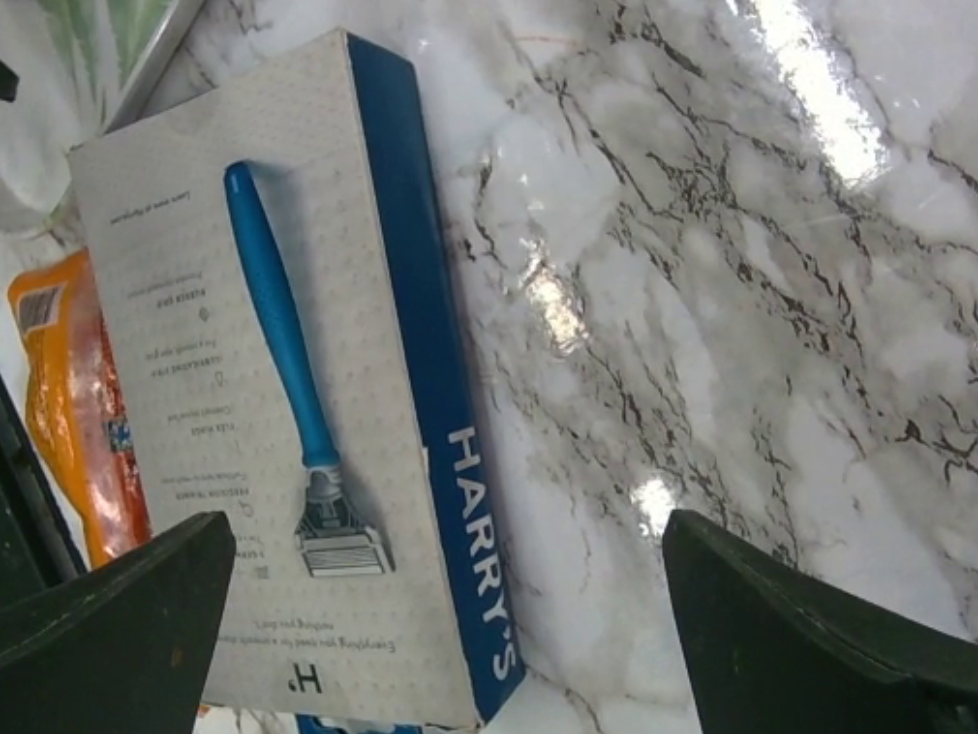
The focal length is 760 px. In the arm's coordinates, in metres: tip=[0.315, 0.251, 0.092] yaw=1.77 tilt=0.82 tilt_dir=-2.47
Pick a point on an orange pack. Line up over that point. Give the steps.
Orange pack: at (76, 415)
Going straight down, the gripper lands at: (573, 458)
Gap right in the picture ≈ -0.175 m
Gap up in the picture ≈ 0.007 m
Picture right, in the arm's axes = (cos(yaw), sin(yaw)) = (cos(1.77), sin(1.77)) = (-0.198, 0.980)
Picture up, in the arm's axes = (-sin(yaw), cos(yaw)) = (-0.980, -0.198)
Move = gap right * picture right + gap up * picture up = -0.175 * (-0.198, 0.980) + 0.007 * (-0.980, -0.198) = (0.028, -0.173) m
Goal = tip + move = (0.315, 0.251) + (0.028, -0.173) = (0.343, 0.078) m
Distance to move = sqrt(0.028^2 + (-0.173)^2) = 0.175 m
Lined up to begin with (within 0.02 m)? 0.175 >= 0.02, so no
